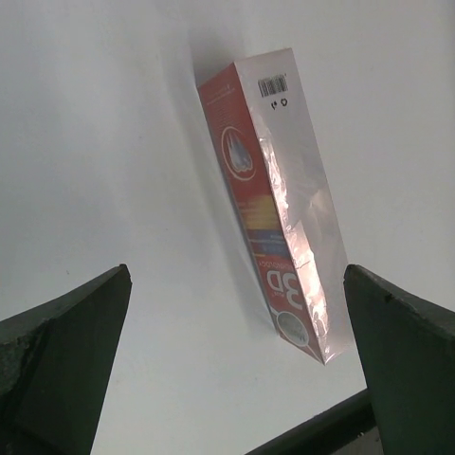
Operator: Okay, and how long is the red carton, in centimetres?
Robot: 19
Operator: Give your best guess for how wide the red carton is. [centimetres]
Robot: 6
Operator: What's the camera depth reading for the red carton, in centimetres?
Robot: 20
